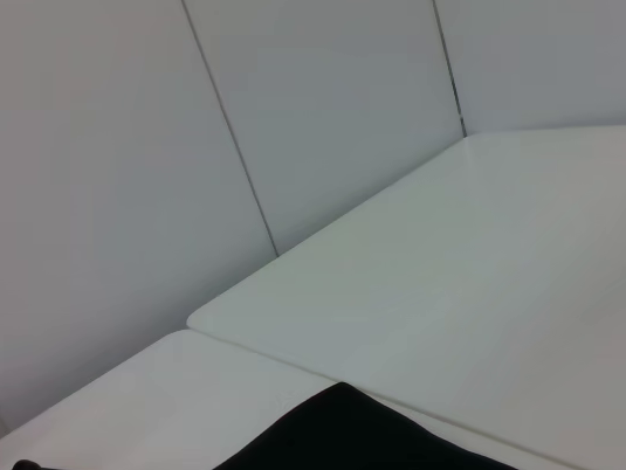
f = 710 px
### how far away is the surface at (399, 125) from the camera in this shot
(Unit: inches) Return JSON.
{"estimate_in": 40.6}

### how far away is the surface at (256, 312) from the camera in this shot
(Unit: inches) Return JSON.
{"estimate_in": 30.9}

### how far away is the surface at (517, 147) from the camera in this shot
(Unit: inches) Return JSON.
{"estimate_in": 38.8}

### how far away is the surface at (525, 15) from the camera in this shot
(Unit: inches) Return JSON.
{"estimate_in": 36.9}

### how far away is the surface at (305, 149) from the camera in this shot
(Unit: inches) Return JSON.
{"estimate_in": 37.3}

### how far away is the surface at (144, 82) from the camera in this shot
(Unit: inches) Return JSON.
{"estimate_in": 31.7}

